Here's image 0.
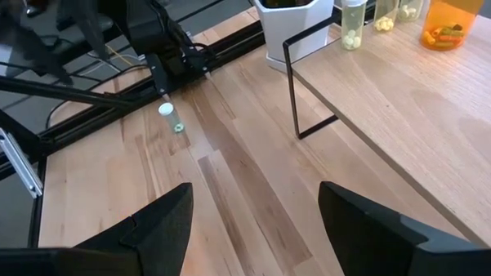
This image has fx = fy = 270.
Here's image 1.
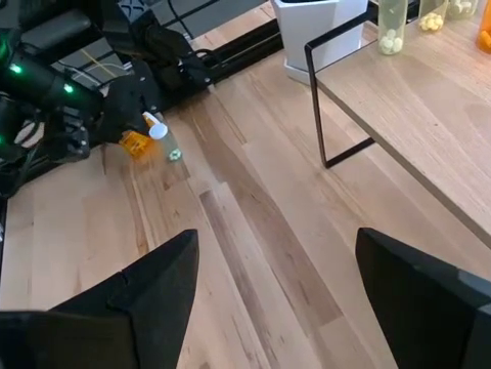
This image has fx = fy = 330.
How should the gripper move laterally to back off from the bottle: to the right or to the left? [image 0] left
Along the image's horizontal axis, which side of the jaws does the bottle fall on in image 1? right
